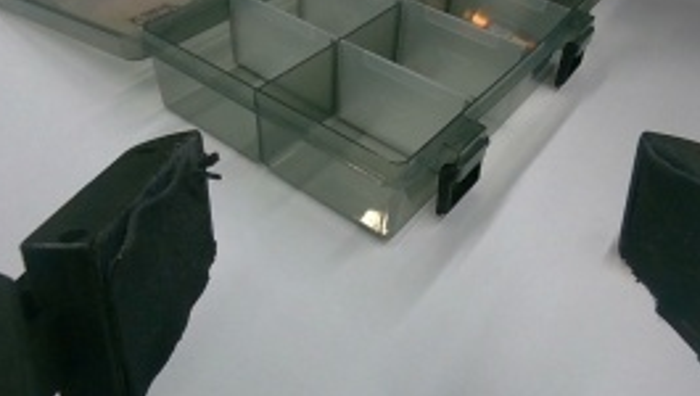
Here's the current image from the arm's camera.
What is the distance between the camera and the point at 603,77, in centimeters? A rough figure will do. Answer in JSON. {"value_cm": 31}
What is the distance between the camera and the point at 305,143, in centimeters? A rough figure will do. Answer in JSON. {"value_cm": 22}
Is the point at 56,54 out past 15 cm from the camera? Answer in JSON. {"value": true}
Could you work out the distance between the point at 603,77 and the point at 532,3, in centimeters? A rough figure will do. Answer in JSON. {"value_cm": 7}
